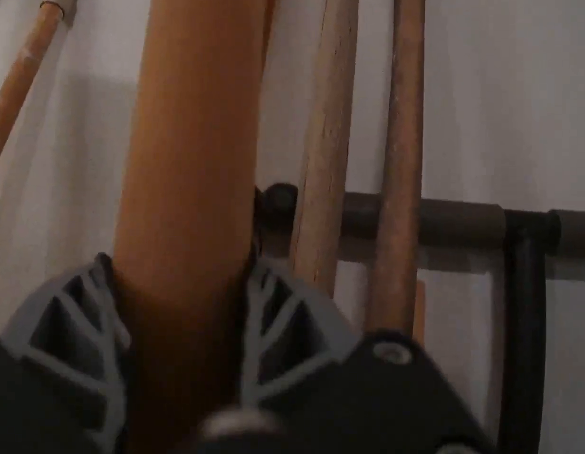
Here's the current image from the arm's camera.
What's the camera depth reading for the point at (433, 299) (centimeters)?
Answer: 38.0 cm
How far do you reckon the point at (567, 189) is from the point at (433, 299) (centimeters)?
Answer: 14.5 cm
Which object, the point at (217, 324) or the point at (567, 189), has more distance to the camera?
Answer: the point at (567, 189)
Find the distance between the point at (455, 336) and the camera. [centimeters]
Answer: 37.6 cm
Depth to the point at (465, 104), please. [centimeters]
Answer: 41.0 cm
